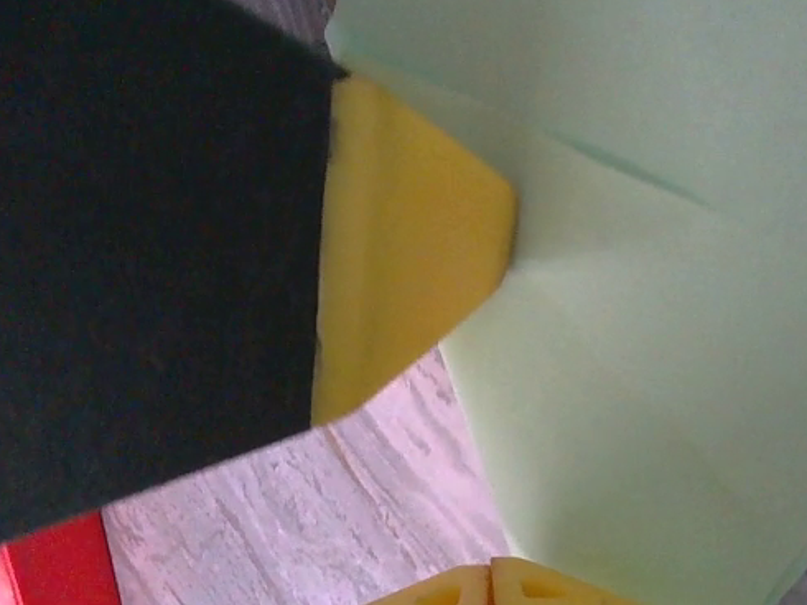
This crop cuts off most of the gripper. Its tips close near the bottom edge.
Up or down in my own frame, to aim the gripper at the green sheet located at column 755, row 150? up
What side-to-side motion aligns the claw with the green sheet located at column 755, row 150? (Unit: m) 0.030 to the right
